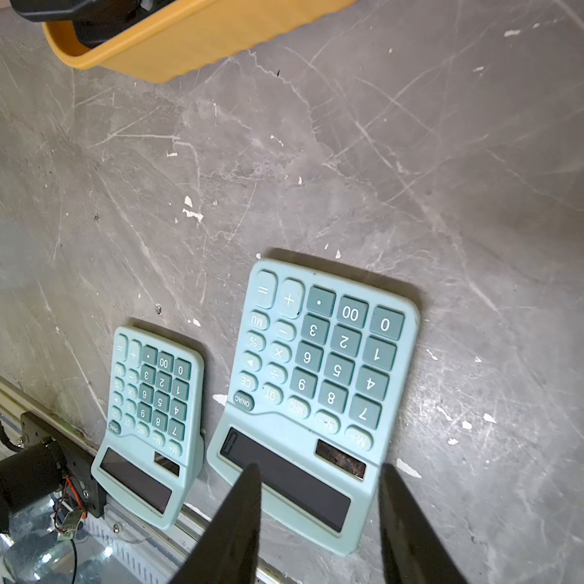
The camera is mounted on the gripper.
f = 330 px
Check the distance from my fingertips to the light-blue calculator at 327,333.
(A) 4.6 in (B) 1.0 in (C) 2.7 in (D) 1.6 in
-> A
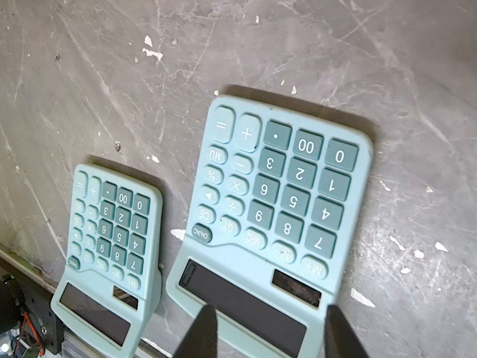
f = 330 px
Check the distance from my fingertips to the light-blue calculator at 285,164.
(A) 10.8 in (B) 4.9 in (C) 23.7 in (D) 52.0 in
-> B
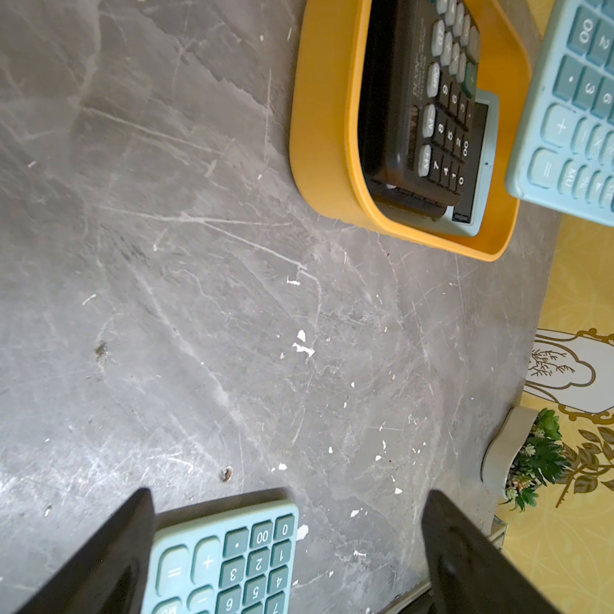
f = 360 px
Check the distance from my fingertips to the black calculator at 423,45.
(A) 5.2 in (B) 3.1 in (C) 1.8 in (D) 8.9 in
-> D
